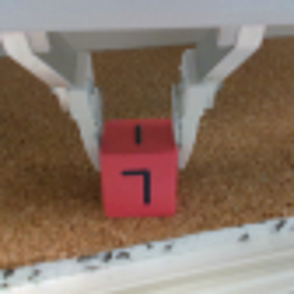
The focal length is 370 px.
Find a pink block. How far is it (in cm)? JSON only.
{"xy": [141, 166], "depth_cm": 16.8}
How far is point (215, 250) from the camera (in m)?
0.174
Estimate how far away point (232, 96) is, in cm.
29.4
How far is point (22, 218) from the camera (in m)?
0.173
